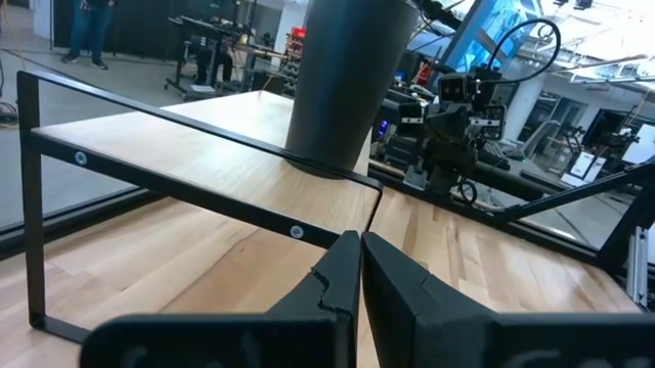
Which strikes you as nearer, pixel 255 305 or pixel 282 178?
pixel 282 178

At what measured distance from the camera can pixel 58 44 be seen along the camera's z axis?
4.044m

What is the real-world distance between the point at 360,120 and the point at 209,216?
0.273 meters

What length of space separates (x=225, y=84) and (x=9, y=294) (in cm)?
418.5

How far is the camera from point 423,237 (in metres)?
0.564

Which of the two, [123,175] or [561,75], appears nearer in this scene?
[123,175]

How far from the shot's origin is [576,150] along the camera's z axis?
4158 mm

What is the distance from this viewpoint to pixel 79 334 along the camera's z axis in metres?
0.232

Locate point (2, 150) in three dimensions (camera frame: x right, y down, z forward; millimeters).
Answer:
(-1878, -208, 1879)

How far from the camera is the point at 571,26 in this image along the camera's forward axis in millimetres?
3971

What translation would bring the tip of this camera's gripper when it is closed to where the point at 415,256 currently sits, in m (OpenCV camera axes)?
(0.117, 0.085, 0.389)

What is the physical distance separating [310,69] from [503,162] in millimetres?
960

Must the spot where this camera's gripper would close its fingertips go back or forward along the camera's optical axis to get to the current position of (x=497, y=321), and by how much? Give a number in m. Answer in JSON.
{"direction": "back", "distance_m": 0.075}

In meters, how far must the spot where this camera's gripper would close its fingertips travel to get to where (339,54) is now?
0.148

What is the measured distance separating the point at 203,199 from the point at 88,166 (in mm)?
68

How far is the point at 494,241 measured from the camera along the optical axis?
633 millimetres

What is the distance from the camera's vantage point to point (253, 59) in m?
4.121

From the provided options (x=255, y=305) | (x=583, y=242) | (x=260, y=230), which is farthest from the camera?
(x=583, y=242)

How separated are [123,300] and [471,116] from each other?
0.647 metres

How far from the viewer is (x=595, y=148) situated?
160.45 inches

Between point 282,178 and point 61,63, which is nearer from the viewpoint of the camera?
point 282,178

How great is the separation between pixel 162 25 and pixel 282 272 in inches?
194.47

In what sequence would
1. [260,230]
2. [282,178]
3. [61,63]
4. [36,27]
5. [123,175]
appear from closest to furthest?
[123,175] → [282,178] → [260,230] → [61,63] → [36,27]

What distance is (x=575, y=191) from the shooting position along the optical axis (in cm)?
65.9

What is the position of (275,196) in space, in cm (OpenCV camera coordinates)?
(-3.2, 0.6, 19.6)

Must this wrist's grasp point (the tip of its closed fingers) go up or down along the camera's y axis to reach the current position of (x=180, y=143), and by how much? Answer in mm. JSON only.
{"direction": "up", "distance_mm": 49}

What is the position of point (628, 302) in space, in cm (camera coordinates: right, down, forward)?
(51.1, 19.7, 56.2)
